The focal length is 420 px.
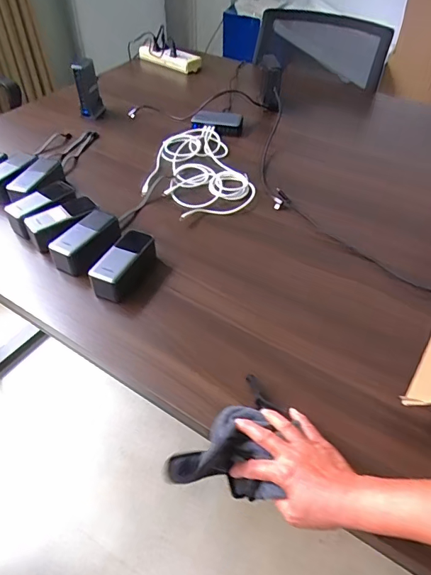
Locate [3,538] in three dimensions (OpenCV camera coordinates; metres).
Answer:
(-0.588, 0.696, 1.164)

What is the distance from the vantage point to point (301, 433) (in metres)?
0.508

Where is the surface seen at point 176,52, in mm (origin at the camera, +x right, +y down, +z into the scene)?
(-133, -807, 1438)

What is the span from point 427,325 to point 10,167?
0.877 meters

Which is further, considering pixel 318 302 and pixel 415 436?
pixel 318 302

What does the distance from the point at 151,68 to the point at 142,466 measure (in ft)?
4.478

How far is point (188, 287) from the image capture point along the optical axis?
72.3 centimetres

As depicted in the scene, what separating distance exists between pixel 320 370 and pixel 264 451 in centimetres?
15.9

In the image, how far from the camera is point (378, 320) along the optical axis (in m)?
0.673

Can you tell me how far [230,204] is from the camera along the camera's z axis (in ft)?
2.949

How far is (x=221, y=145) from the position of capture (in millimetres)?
1058

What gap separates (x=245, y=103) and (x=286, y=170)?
1.162 ft

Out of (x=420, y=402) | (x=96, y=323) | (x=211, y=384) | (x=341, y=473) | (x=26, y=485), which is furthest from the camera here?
(x=26, y=485)

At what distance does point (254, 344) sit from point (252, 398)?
0.100m

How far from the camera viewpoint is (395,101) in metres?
1.173

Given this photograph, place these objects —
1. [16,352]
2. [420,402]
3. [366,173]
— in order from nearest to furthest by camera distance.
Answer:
[420,402]
[366,173]
[16,352]

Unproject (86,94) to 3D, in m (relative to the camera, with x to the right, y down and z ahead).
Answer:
(-0.353, -0.525, 1.143)

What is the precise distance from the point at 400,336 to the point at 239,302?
255mm

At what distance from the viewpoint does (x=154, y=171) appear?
99.0 cm

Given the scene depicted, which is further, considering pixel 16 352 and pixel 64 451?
pixel 16 352

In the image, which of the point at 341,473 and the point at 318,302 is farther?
the point at 318,302

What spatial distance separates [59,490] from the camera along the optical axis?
1.247m

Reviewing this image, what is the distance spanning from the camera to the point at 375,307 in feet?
2.288
